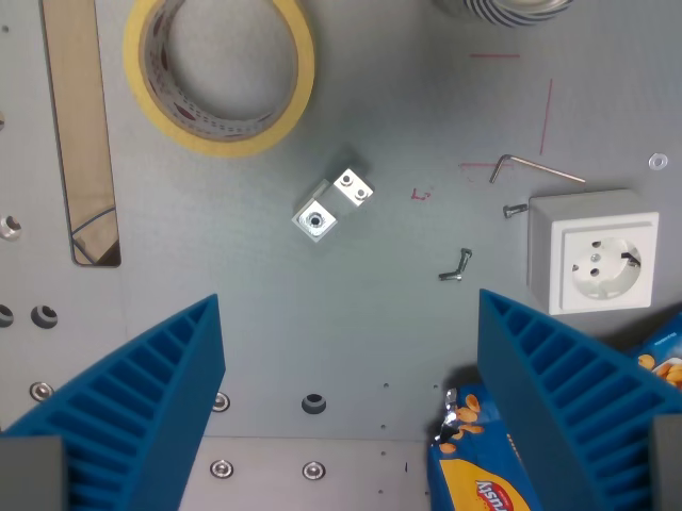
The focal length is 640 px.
**Question:** Depth estimate for the grey tabletop at 266,319, please. (Unit: inches)
**Answer:** 17.8 in

**Question:** What is the depth value of the hex key at 533,165 in inches?
**Answer:** 16.1 in

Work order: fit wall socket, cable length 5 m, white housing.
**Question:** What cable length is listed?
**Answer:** 5 m

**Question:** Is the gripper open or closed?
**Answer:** The gripper is open.

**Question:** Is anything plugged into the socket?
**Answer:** No, it's empty

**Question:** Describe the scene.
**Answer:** A gripper with blue ridged fingers is over a grey work surface with several holes in it. On the surface are a roll of yellow tape, a small silver metal part, a few screws, a hex key and a white socket box. Blue snack packaging lies at the lower right.

**Question:** Distance between the grey tabletop at 266,319 and the short screw at 515,210 please
(Unit: inches)
**Answer:** 7.2 in

